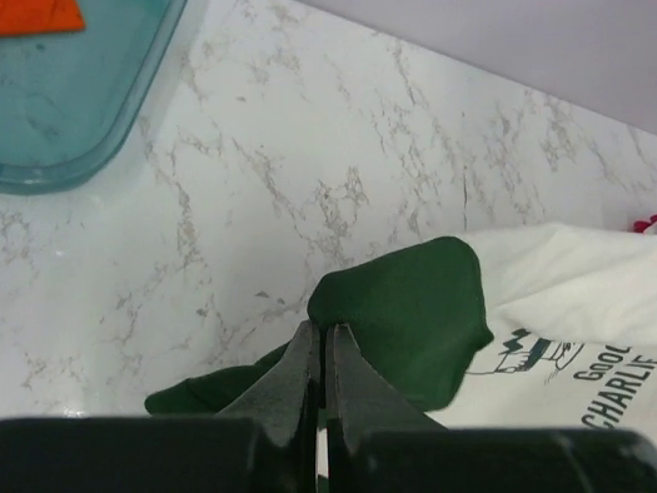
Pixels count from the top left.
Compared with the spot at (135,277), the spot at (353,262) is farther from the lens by 0.083 metres.
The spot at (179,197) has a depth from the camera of 0.498 metres.
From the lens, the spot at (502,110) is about 0.704 metres away.
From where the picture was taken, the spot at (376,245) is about 0.557 metres away.
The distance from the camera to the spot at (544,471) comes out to 0.031 metres.
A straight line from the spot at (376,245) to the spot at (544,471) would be 0.528 metres long.
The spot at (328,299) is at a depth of 0.153 metres.
